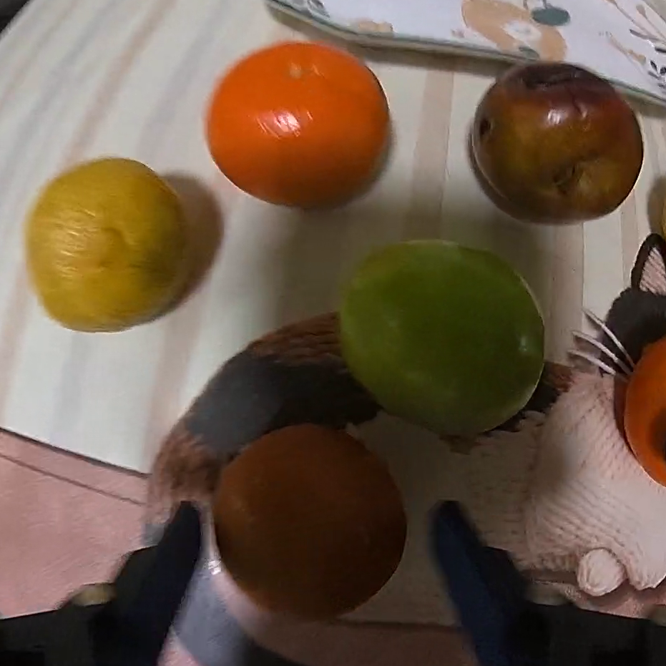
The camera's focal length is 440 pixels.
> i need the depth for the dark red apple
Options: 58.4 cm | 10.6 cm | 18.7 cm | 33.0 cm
10.6 cm
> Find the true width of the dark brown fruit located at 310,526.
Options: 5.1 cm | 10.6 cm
5.1 cm
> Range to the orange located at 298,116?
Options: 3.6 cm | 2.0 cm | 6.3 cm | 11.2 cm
11.2 cm
